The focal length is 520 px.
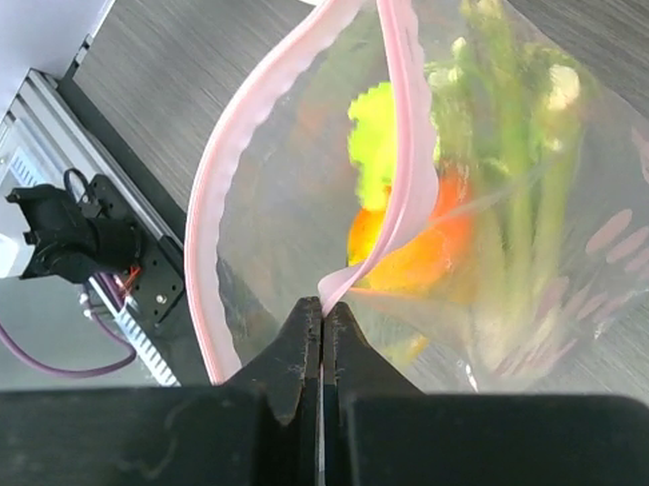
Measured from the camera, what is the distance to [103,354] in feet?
2.129

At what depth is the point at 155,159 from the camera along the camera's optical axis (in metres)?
0.615

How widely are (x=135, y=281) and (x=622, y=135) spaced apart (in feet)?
1.687

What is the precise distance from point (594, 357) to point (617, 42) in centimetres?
24.2

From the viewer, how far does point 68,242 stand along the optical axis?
509 mm

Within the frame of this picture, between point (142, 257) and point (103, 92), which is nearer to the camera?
point (142, 257)

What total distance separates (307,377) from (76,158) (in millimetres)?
681

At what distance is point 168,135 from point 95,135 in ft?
0.433

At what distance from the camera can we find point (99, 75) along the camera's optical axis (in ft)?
2.177

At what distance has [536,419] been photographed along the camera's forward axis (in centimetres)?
3.4

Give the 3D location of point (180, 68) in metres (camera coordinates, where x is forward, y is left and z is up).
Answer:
(0.598, 0.163, 0.198)

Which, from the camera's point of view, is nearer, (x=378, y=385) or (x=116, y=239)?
(x=378, y=385)

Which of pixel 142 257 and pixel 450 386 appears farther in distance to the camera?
pixel 142 257

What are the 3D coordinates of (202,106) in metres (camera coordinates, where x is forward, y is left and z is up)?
(0.582, 0.135, 0.151)

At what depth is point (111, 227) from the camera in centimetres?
58.3

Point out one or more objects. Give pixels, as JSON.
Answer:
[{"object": "orange fruit", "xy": [406, 242]}, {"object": "zipper", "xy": [207, 194]}, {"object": "leek", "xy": [513, 155]}]

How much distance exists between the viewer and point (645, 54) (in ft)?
1.256

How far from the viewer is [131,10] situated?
63.8 centimetres
